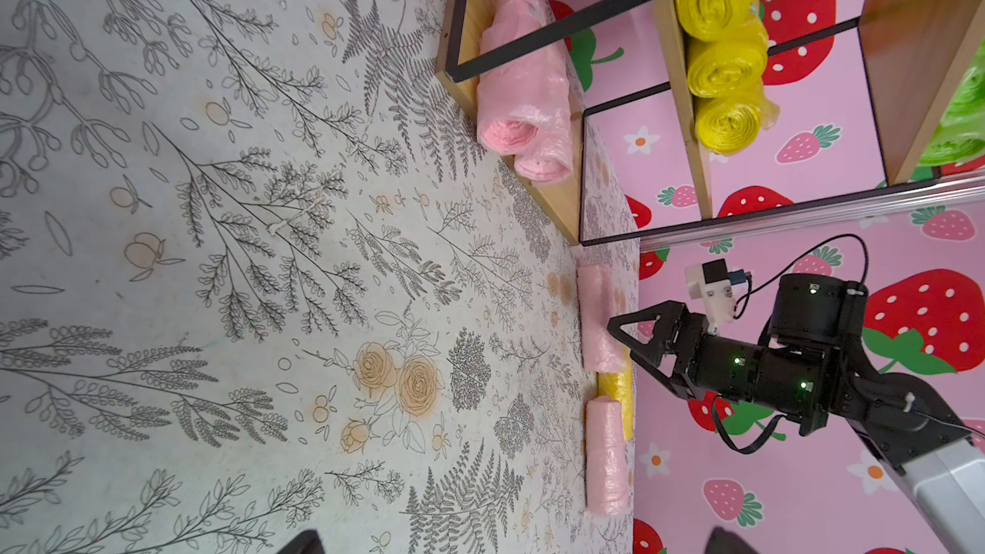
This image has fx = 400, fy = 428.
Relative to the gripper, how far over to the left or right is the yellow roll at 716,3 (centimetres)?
12.4 centimeters to the right
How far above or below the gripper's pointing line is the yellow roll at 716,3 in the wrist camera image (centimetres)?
13.9 centimeters up
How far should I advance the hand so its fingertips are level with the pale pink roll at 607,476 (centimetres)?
Roughly 30.6 centimeters
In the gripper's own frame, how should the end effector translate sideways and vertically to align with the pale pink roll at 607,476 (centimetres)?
10.6 centimeters to the right / 31.1 centimeters down
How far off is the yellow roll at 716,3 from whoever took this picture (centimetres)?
Roughly 25.8 centimeters
